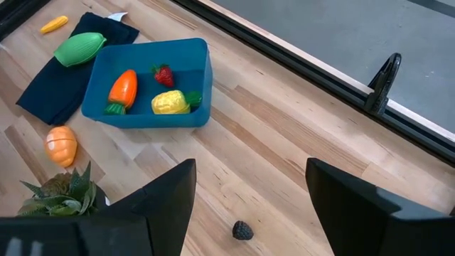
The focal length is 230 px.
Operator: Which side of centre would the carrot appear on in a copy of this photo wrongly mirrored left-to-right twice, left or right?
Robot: left
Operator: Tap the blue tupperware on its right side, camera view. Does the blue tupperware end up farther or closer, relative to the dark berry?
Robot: farther
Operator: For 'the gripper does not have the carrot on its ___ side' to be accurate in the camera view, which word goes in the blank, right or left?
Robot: right
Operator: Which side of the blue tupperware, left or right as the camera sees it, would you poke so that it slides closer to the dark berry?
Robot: left
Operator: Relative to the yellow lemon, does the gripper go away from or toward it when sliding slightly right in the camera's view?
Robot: away from
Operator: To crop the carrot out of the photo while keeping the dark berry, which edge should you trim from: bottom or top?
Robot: top
